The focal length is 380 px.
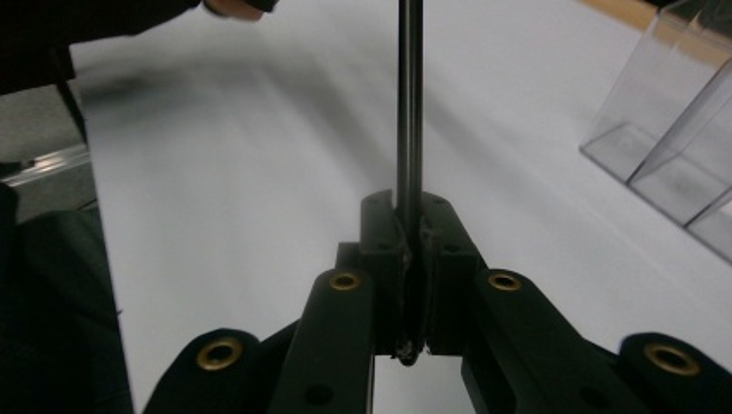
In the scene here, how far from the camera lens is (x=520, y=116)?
30.1 cm

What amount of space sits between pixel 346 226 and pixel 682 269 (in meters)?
0.202

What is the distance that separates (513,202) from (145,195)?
259 millimetres

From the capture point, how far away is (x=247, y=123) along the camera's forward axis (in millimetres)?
311

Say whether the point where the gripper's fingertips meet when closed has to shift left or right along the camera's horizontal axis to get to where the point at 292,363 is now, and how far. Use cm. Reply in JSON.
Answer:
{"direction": "left", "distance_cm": 1.9}

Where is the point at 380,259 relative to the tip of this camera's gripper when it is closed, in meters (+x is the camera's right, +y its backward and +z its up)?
(-0.006, 0.034, -0.005)

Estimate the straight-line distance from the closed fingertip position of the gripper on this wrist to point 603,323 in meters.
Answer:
0.160

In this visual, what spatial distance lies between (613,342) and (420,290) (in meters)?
0.169

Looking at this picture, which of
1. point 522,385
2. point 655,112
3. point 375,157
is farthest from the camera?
point 375,157

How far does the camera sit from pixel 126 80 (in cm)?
35.4

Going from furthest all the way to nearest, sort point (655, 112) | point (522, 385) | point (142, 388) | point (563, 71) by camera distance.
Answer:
point (563, 71), point (655, 112), point (142, 388), point (522, 385)

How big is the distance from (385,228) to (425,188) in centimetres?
17.8

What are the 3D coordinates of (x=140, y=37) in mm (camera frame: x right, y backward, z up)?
(-242, -401, 183)

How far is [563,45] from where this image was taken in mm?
358

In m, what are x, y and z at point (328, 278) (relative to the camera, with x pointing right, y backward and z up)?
(-0.007, -0.075, -0.014)

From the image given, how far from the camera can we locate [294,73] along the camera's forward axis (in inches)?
13.71

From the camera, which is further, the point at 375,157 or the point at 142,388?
the point at 375,157

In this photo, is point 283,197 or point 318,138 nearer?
point 283,197

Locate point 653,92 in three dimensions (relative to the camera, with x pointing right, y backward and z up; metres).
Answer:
(0.165, -0.214, 0.066)

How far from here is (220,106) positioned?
32.5cm

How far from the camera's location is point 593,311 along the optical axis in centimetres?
20.6

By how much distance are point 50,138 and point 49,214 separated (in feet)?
3.634

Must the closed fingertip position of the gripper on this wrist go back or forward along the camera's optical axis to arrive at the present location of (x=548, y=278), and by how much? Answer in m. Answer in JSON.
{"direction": "forward", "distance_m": 0.106}

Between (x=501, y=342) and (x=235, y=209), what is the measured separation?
228mm

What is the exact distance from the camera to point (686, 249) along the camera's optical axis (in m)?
0.226

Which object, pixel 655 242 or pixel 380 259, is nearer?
pixel 380 259

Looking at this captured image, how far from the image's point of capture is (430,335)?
0.082 metres
